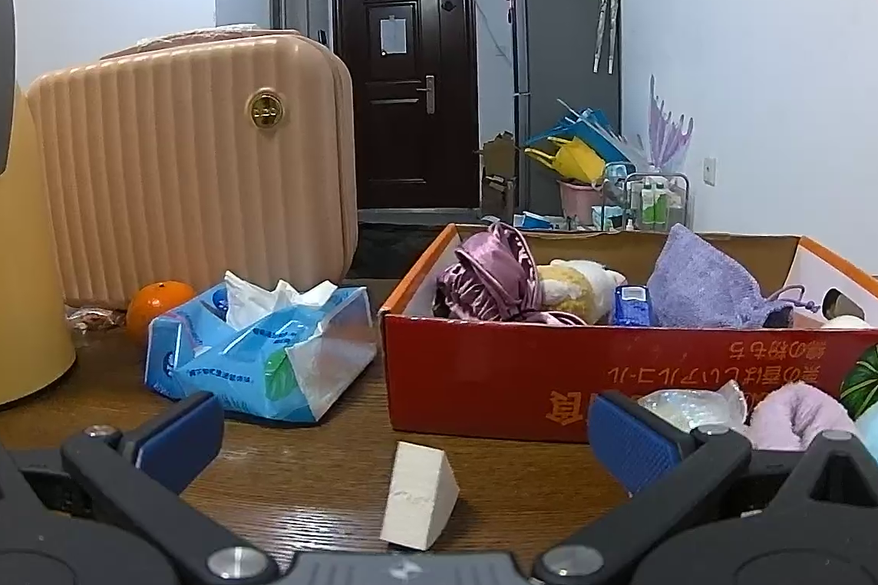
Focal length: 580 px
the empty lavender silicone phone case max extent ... no empty lavender silicone phone case in this image
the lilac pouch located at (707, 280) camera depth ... 13 inches
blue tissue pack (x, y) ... (265, 350)
